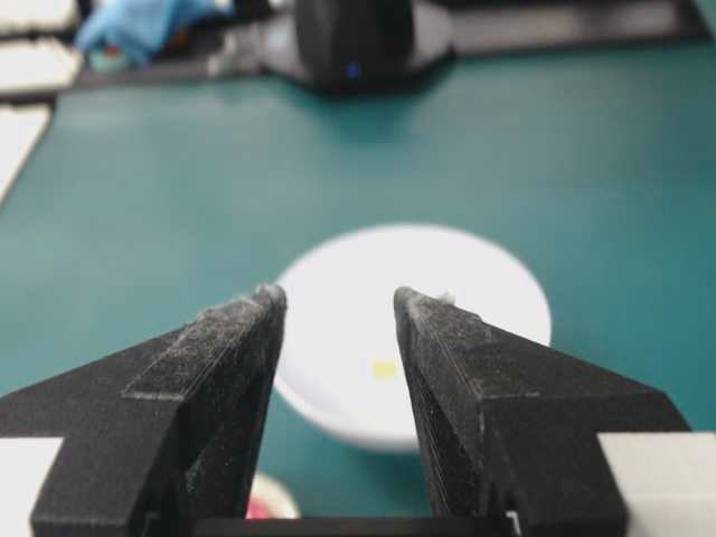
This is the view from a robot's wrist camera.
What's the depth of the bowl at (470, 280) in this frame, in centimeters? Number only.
44.1
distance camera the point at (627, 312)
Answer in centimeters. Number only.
46.6
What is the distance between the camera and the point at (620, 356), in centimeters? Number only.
43.9
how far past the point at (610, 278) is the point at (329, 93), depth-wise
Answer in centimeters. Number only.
23.4
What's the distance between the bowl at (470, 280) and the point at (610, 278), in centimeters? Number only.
11.4
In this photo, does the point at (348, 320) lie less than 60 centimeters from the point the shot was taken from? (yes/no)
Yes
